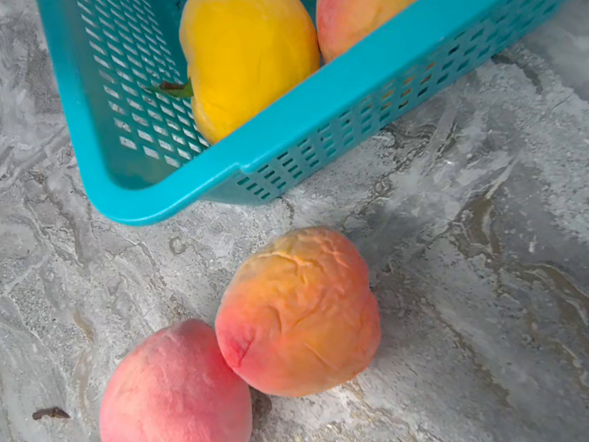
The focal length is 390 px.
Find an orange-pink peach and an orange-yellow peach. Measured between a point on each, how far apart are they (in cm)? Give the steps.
Orange-pink peach: at (175, 406), depth ~ 16.0 cm
Orange-yellow peach: at (297, 319), depth ~ 15.2 cm
Offset across the image ~ 6.0 cm
Depth offset = 16.0 - 15.2 = 0.8 cm
Straight-line distance = sqrt(offset across the image**2 + depth offset**2) = sqrt(6.0**2 + 0.8**2) = 6.1 cm
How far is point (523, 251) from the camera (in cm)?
18.3
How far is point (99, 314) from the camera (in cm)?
27.7
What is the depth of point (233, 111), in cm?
18.8
